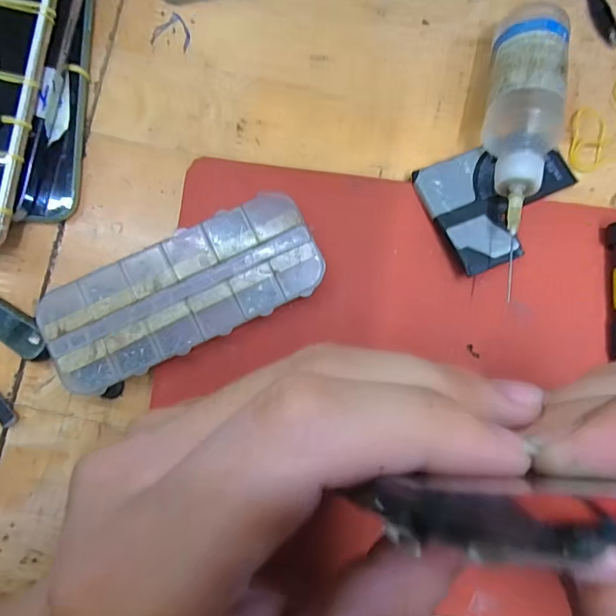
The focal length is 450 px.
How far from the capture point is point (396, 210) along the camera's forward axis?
0.22 m

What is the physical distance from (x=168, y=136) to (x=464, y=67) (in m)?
0.16

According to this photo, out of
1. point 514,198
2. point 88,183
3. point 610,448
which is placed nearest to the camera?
point 610,448

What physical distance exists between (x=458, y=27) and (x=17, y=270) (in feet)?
0.84

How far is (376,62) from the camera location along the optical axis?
234 mm

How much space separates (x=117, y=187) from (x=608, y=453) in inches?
8.81

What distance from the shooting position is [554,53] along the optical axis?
0.20 m

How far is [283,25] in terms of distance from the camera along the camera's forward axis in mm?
236

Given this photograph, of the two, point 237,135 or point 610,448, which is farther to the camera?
point 237,135

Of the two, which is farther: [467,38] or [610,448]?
[467,38]

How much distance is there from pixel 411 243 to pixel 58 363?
0.17 metres

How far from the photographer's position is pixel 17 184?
7.90 inches

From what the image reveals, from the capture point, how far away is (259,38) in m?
0.23

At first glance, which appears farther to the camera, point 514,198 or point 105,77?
point 105,77

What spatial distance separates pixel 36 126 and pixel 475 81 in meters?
0.22

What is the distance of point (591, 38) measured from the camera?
238mm

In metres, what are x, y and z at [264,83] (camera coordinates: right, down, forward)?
(-0.022, -0.116, 0.231)

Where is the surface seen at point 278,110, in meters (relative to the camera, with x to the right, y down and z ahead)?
(-0.015, -0.102, 0.229)

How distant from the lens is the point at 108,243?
218 millimetres

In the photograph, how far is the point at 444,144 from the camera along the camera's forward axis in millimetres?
232

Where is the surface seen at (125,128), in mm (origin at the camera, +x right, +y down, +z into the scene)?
(-92, -91, 226)

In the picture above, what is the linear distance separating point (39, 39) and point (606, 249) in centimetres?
28.1

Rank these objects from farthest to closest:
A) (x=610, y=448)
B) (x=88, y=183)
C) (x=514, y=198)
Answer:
(x=88, y=183) → (x=514, y=198) → (x=610, y=448)
